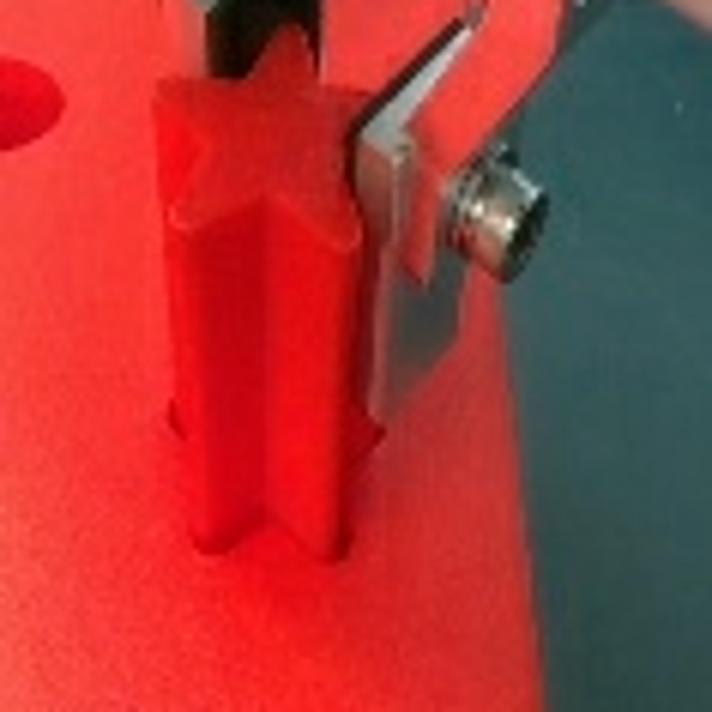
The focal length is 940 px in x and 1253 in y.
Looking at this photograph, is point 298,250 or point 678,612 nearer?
point 298,250

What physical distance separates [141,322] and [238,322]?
0.055 metres

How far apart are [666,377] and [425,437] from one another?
0.336ft

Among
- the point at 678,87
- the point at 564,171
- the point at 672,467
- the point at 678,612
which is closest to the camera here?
the point at 678,612

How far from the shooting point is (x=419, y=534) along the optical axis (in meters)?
0.162

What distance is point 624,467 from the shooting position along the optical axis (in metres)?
0.234

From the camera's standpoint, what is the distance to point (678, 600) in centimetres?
21.6

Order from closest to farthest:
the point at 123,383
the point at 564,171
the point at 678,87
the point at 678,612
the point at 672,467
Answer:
the point at 123,383, the point at 678,612, the point at 672,467, the point at 564,171, the point at 678,87

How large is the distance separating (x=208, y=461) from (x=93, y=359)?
0.043 meters

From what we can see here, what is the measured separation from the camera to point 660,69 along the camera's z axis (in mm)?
322

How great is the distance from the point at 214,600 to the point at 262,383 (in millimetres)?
30

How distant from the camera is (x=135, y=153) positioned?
0.648 feet

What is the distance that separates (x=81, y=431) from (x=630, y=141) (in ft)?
0.652

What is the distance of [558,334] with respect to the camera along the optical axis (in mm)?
255

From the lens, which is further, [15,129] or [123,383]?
[15,129]

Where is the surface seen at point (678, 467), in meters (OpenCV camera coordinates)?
(0.078, 0.021, 0.236)

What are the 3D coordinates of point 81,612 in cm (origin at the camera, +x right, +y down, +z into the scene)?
(-4.4, 3.1, 14.5)

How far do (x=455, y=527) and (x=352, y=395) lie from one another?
3.9 centimetres

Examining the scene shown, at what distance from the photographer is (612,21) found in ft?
1.092

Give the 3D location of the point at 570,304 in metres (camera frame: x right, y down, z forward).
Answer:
(0.057, -0.010, 0.261)

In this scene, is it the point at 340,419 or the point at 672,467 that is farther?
the point at 672,467

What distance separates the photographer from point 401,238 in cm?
12.1

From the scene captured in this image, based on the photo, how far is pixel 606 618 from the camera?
21.1cm
